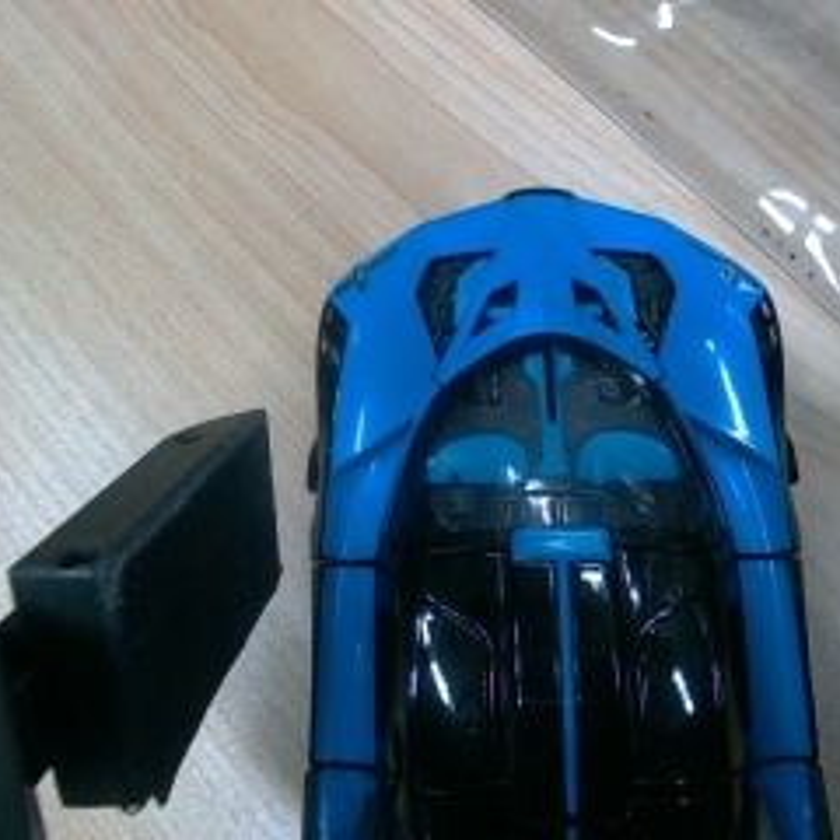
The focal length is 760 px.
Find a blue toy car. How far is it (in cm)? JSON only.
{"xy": [565, 673], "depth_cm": 8.6}
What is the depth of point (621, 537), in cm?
9.3
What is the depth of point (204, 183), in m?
0.148
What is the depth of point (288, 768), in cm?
11.4
